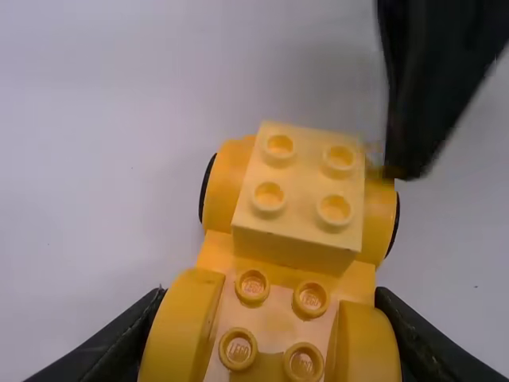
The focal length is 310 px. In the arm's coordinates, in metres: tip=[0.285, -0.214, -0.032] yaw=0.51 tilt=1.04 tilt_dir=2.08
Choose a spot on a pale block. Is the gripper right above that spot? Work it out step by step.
Pale block: pixel (298, 191)
Going straight down, the gripper lands at: (262, 306)
Offset right in the image ≈ 0.009 m
Offset up in the image ≈ 0.018 m
Image right, in the arm's axes = (cos(yaw), sin(yaw)) = (cos(0.51), sin(0.51)) = (0.873, 0.488)
Image up, in the arm's axes = (-sin(yaw), cos(yaw)) = (-0.488, 0.873)
Move = offset right × image right + offset up × image up = 0.009 × (0.873, 0.488) + 0.018 × (-0.488, 0.873) = (-0.001, 0.020) m
New position = tip + move = (0.285, -0.214) + (-0.001, 0.020) = (0.284, -0.194) m
Distance to move = √((-0.001)² + 0.020²) = 0.02002 m
Lined up (within 0.02 m)? 0.02002 ≥ 0.02, so no
